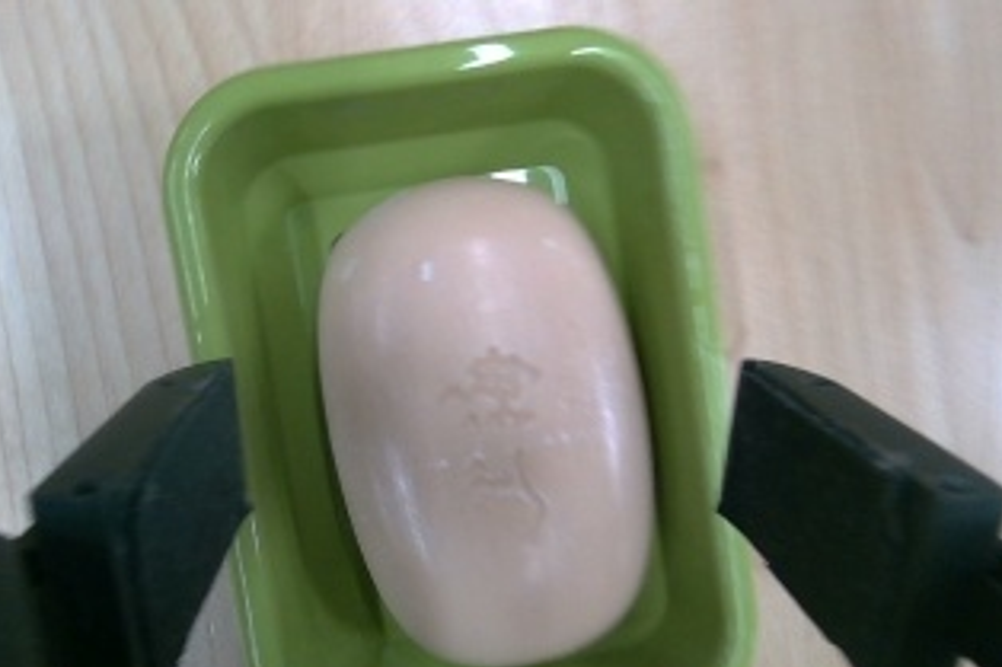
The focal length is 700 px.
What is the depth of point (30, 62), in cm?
14.5
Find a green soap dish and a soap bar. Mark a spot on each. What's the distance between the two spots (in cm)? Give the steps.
Green soap dish: at (544, 110), depth ≈ 12.9 cm
Soap bar: at (486, 419), depth ≈ 11.6 cm
Offset in the image plane ≈ 5.8 cm
Depth offset = 12.9 - 11.6 = 1.3 cm
Distance = √(offset in the image plane² + depth offset²) = √(5.8² + 1.3²) = 5.9 cm
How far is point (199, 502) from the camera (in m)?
0.081
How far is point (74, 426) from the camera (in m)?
0.148
